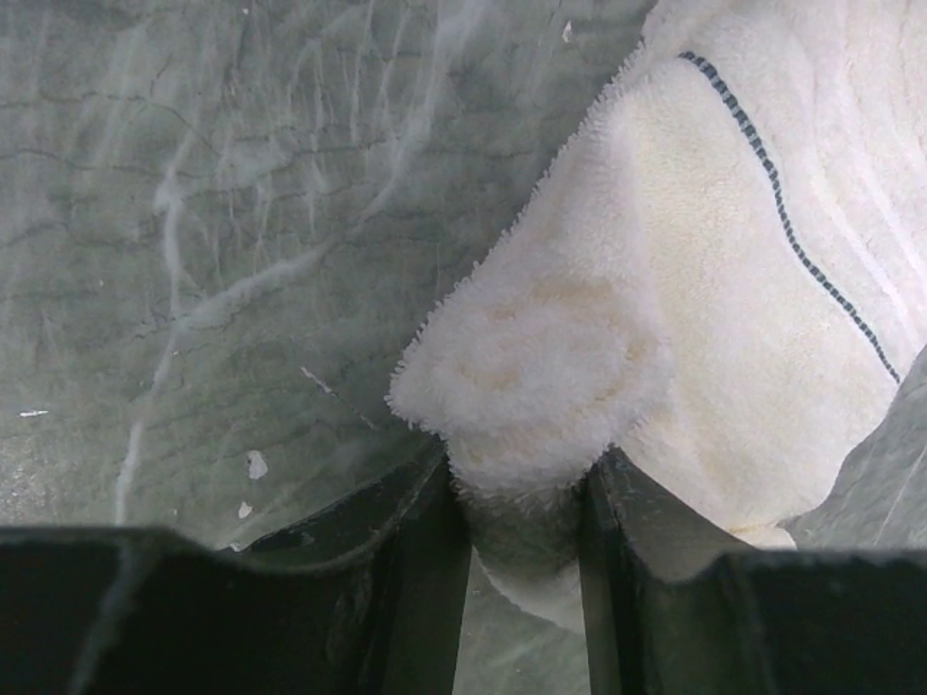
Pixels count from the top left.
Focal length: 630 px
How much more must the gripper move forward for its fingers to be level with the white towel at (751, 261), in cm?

4.0 centimeters forward.

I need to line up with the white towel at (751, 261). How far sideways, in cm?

From here, 5.7 centimeters to the right.

